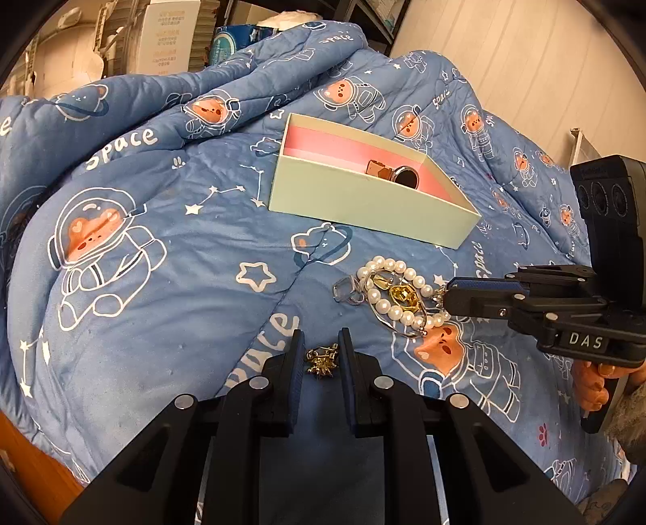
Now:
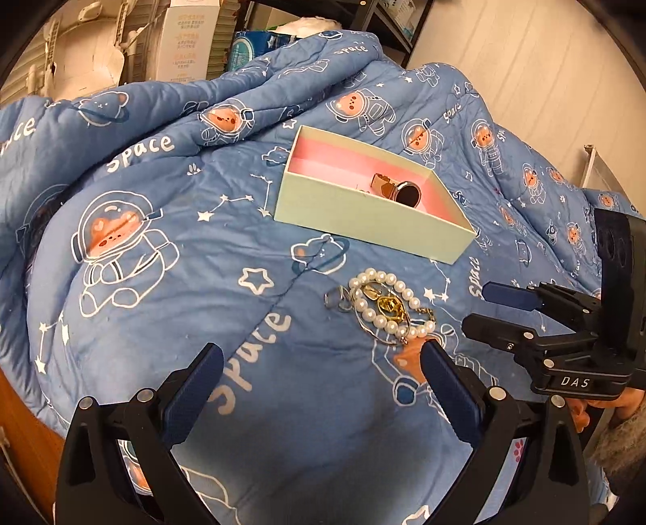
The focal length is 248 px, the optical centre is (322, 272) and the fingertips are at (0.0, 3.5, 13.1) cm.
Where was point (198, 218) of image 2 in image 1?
[186, 212]
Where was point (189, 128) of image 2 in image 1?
[172, 120]
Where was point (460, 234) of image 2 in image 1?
[464, 216]
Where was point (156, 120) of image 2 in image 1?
[138, 114]
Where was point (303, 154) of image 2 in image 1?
[295, 142]
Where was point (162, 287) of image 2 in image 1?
[149, 290]
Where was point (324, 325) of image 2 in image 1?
[336, 322]
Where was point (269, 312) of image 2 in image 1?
[274, 311]
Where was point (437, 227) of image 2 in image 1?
[441, 209]
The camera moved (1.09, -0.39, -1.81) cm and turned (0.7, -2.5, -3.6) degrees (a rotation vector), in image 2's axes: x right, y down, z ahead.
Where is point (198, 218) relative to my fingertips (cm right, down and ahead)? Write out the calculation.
In image 1: (186, 212)
Lens distortion: too large to triangulate
Depth ≈ 17.2 cm
Right of the camera ≈ -9.6 cm
Down from the camera ≈ -4.1 cm
Offset = (right, down, depth) - fingertips = (-9.6, -4.1, 17.2) - (0.0, 3.5, 13.1) = (-9.6, -7.6, 4.1) cm
Would closing now pinch that exact spot? no
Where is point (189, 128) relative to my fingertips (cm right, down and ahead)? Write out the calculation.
In image 1: (172, 120)
Lens distortion: too large to triangulate
Depth ≈ 20.3 cm
Right of the camera ≈ -14.2 cm
Down from the camera ≈ -15.3 cm
Offset = (right, down, depth) - fingertips = (-14.2, -15.3, 20.3) - (0.0, 3.5, 13.1) = (-14.2, -18.8, 7.2) cm
Would closing now pinch that exact spot? no
